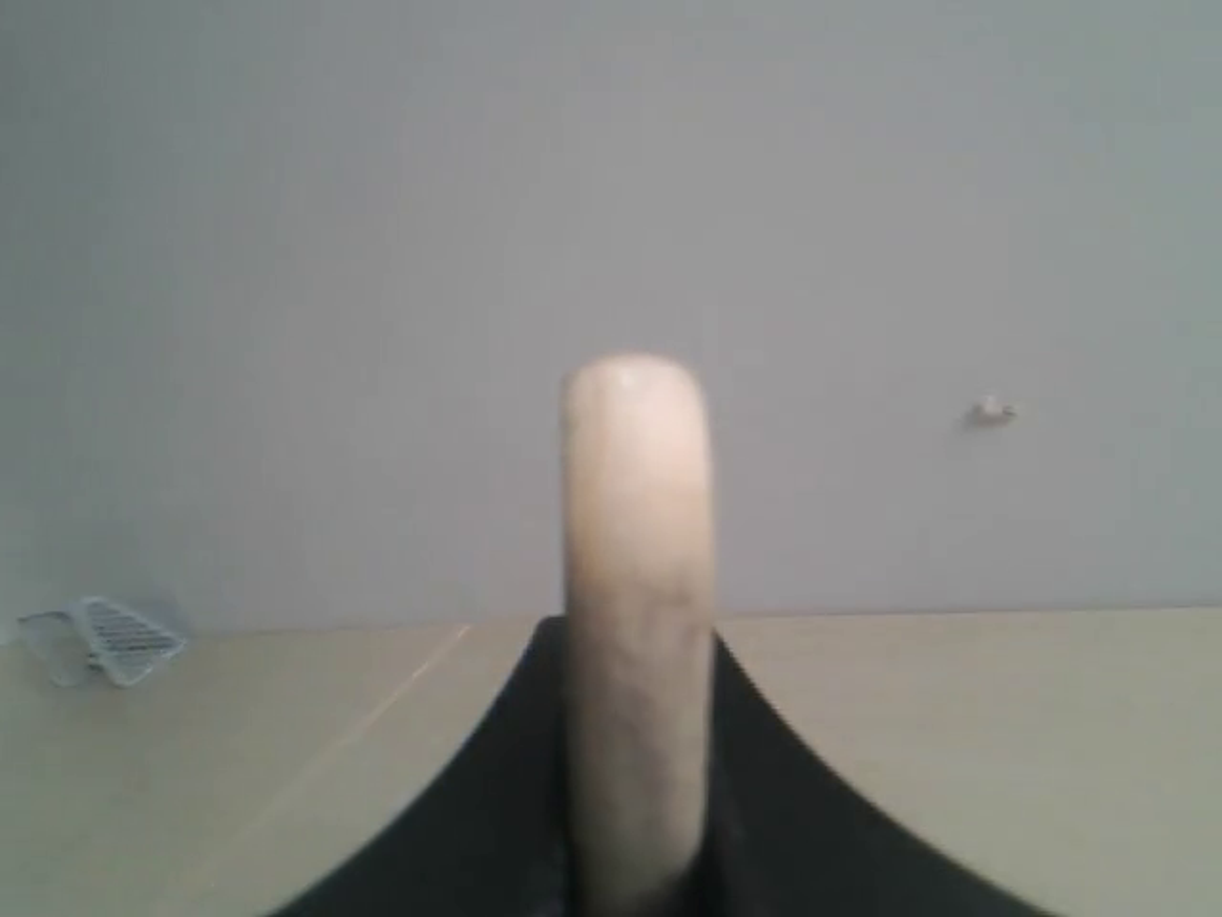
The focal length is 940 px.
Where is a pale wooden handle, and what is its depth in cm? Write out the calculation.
Position in the image: (638, 476)
Endpoints: (568, 637), (711, 634)
Span in pixels = √((711 − 568)² + (637 − 634)²) = 143 px
Actual span ≈ 1.1 cm
Distance from the camera = focal length × actual span / span in pixels = 940 × 1.1 / 143 = 7.2 cm
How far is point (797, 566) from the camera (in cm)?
62.9
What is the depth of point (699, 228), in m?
0.55
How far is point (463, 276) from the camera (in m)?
0.67
